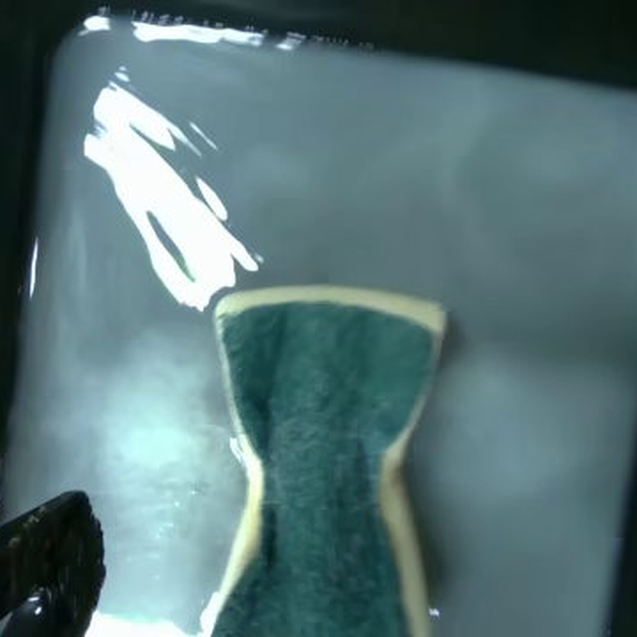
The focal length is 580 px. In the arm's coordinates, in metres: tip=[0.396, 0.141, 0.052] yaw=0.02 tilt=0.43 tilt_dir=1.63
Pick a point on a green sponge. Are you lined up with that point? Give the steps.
Green sponge: pixel (328, 347)
Spot straight below the gripper: (385, 469)
Offset right in the picture ≈ -0.012 m
Offset up in the picture ≈ 0.026 m
Picture right, in the arm's axes = (cos(yaw), sin(yaw)) = (cos(0.02), sin(0.02)) = (1.000, 0.020)
Picture up, in the arm's axes = (-sin(yaw), cos(yaw)) = (-0.020, 1.000)
Move = offset right × picture right + offset up × picture up = -0.012 × (1.000, 0.020) + 0.026 × (-0.020, 1.000) = (-0.013, 0.026) m
Target = tip + move = (0.396, 0.141) + (-0.013, 0.026) = (0.383, 0.167) m
Distance to move = √((-0.013)² + 0.026²) = 0.029 m
Lined up (within 0.02 m)? 0.029 ≥ 0.02, so no
